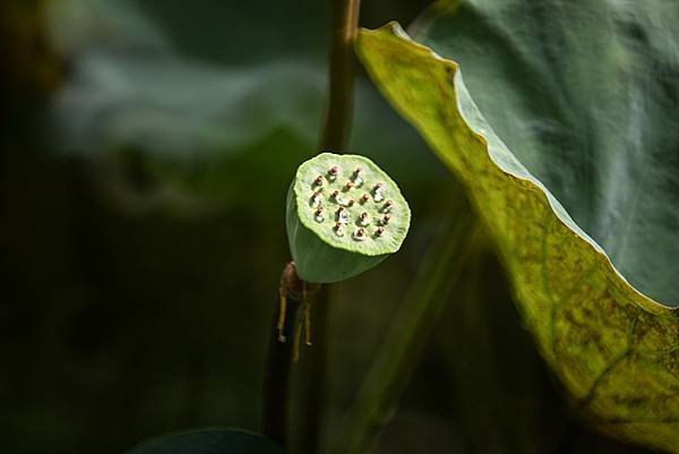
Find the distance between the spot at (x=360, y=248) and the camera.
About 84.5 cm.
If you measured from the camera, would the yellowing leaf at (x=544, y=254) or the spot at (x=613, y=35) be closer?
That's the yellowing leaf at (x=544, y=254).
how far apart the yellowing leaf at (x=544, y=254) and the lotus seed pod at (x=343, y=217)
Somewhere around 16.4 cm.
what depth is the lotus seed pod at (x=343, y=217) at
Estimated at 85.4 cm.
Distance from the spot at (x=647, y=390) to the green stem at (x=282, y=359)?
Around 22.7 cm.
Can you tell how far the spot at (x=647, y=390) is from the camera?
The spot at (x=647, y=390) sits about 98.1 cm away.
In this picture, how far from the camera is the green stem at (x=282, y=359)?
Depth: 96.4 cm.
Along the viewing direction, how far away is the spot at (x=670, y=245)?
Depth: 109.5 cm.
